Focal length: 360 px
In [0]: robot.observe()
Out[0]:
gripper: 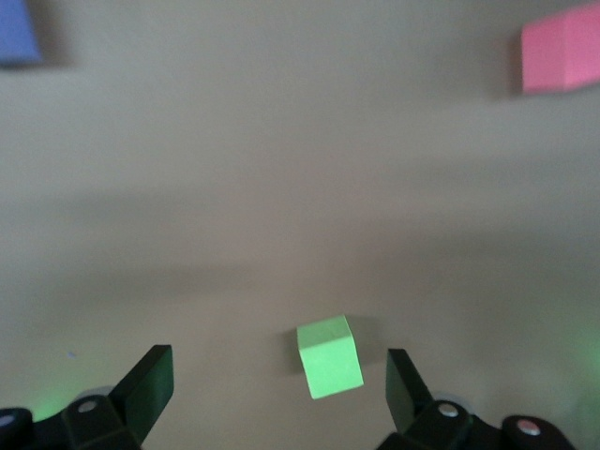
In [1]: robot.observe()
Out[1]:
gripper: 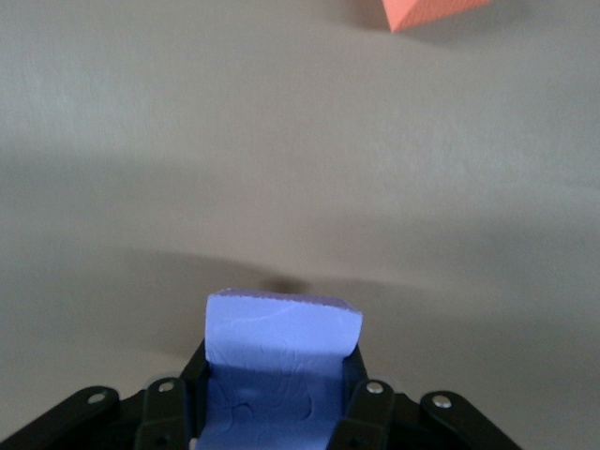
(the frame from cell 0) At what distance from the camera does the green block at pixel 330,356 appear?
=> That's 390 mm.
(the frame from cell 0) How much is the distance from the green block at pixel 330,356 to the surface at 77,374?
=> Roughly 325 mm in a straight line.
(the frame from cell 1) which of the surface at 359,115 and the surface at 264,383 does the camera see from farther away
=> the surface at 359,115
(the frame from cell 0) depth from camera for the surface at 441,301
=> Looks like 447 mm.
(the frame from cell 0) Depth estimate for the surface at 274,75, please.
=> About 356 mm.
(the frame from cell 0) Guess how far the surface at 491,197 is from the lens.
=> 406 mm from the camera.
